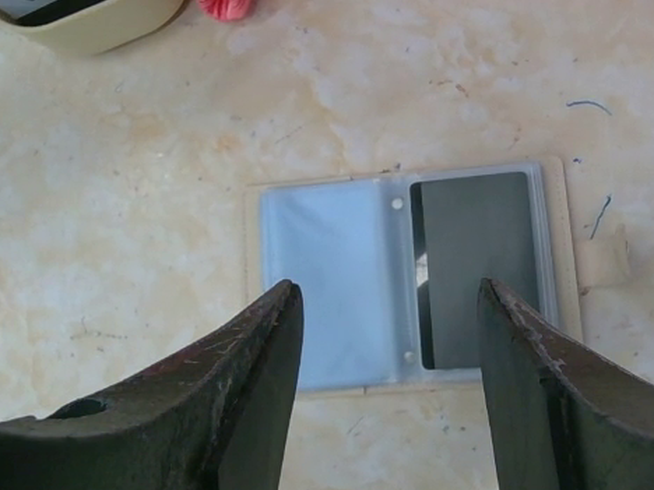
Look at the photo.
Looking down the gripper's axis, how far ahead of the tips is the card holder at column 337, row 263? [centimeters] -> The card holder at column 337, row 263 is 8.6 centimeters ahead.
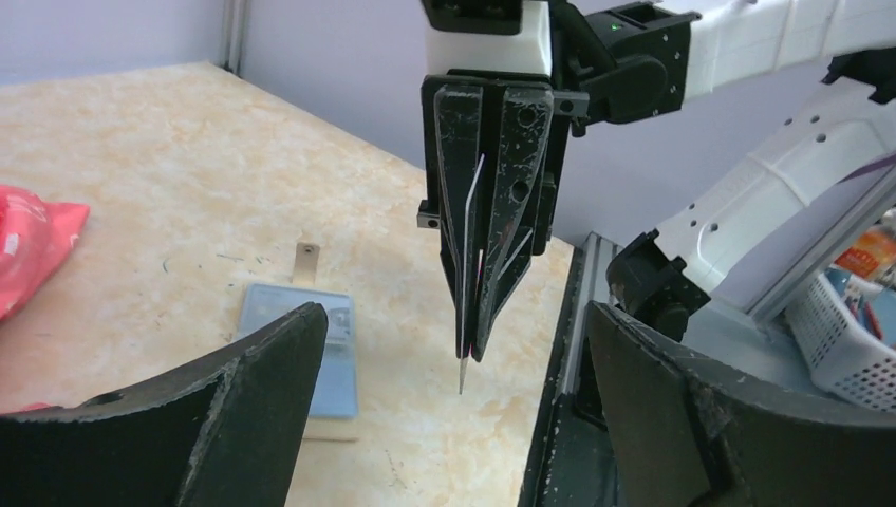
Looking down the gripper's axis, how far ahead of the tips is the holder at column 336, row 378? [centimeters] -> The holder at column 336, row 378 is 7.9 centimeters ahead.
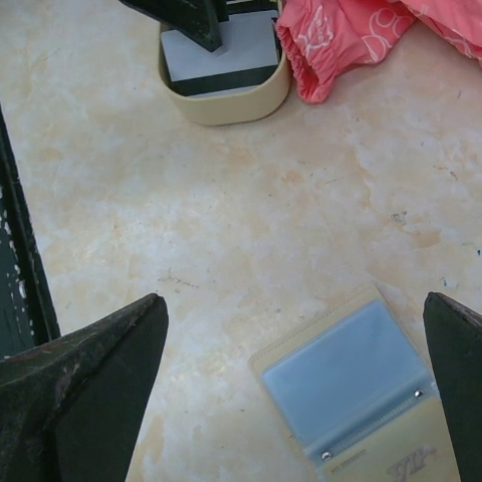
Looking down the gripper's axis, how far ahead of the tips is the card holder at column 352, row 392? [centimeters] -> The card holder at column 352, row 392 is 2.9 centimeters ahead.
